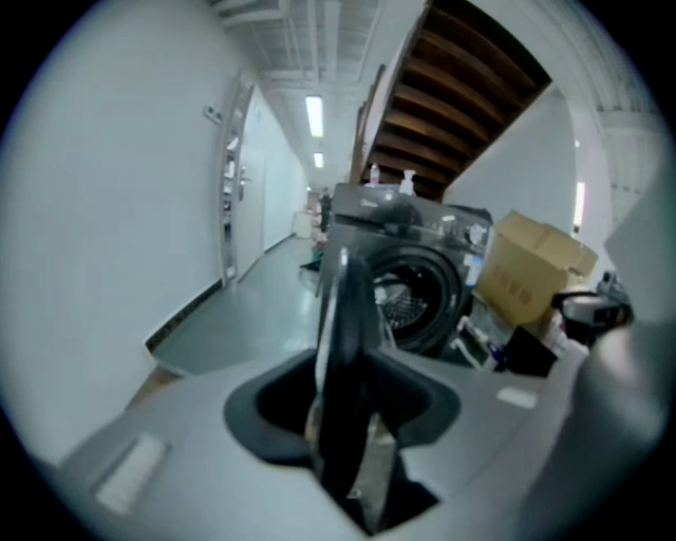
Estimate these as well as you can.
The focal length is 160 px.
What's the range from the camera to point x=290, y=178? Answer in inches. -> 127.6 in
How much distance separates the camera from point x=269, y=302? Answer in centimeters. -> 132.1 cm
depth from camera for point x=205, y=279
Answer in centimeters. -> 110.6 cm
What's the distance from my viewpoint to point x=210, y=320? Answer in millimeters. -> 948 mm
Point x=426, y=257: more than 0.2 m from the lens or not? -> Yes
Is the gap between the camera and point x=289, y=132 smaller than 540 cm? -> Yes
